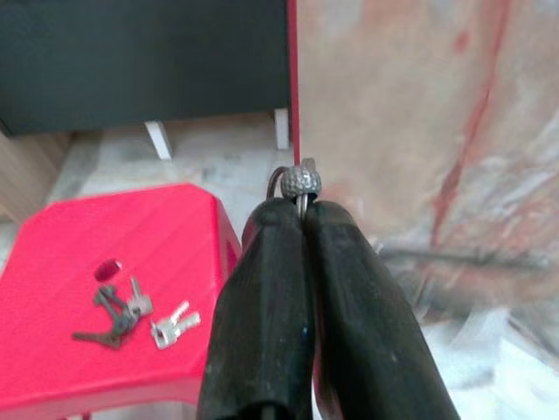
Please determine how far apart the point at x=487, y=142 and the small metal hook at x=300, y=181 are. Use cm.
Around 24.3 centimetres.
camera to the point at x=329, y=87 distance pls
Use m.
Around 0.213 metres.
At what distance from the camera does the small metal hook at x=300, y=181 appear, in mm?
Depth: 95 millimetres.
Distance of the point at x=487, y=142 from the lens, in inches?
10.8 inches from the camera.
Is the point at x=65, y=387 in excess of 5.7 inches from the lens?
Yes.
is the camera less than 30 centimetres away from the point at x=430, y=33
Yes.
